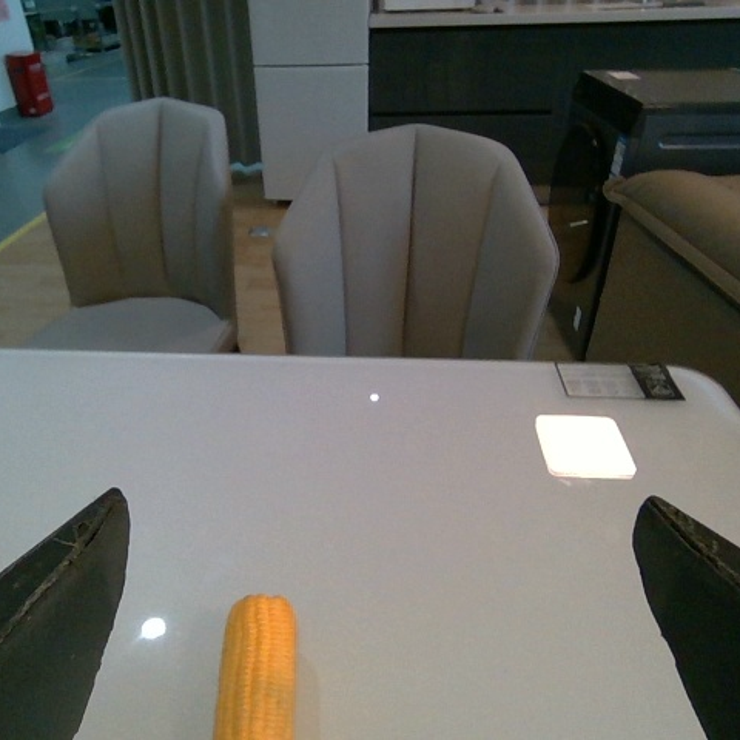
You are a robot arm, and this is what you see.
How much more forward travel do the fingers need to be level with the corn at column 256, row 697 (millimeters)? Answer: 147
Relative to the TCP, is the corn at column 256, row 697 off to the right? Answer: No.
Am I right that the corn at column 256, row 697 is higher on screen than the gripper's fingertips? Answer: No.
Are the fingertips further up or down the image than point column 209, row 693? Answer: Up.
